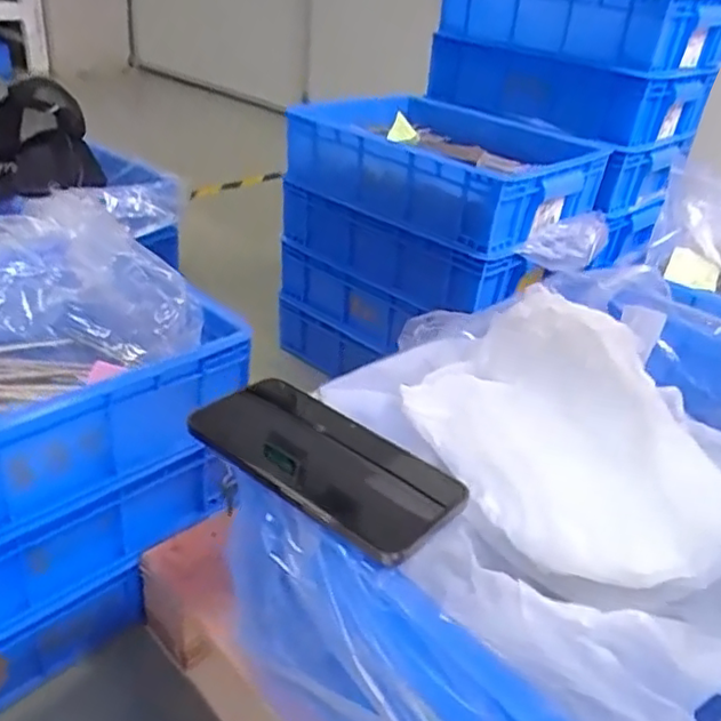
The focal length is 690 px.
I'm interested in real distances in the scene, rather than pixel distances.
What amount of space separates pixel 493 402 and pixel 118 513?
0.384 meters

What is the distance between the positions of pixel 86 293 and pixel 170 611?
12.97 inches

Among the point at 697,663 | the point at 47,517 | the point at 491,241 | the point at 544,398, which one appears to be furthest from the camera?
the point at 491,241

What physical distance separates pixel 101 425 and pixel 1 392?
0.432 ft

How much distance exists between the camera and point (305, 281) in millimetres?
1177

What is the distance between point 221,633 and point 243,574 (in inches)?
8.61

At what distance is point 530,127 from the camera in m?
1.101

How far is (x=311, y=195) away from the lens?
1075 millimetres

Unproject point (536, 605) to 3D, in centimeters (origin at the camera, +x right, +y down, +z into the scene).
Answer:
(9.1, 12.7, 35.6)

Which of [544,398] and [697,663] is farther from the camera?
[544,398]

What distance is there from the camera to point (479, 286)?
923mm

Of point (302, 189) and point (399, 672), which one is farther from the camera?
point (302, 189)

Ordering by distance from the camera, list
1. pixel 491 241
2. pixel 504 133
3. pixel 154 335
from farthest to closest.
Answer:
pixel 504 133 → pixel 491 241 → pixel 154 335

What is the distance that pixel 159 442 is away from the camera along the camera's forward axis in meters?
0.649

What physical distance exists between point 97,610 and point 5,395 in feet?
0.761

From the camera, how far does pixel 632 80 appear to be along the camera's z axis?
98.9cm

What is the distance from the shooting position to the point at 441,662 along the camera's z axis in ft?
1.032

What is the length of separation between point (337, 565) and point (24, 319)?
0.468 m

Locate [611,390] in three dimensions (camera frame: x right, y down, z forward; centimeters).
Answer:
(16.1, 1.9, 44.2)

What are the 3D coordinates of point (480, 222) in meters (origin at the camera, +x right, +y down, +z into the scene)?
(0.154, -0.177, 0.890)

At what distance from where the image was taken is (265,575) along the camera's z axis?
40.5cm

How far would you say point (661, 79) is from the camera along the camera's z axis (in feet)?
3.093

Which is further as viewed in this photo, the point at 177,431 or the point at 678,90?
the point at 678,90
